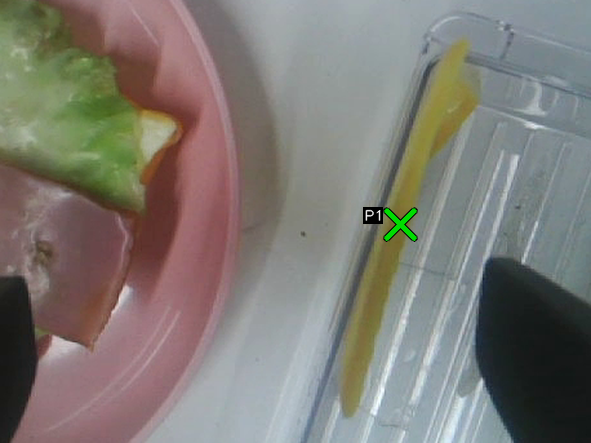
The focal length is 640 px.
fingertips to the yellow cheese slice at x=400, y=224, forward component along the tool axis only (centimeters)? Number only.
3.8

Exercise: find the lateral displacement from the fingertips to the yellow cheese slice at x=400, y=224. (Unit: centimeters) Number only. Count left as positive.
-3.8

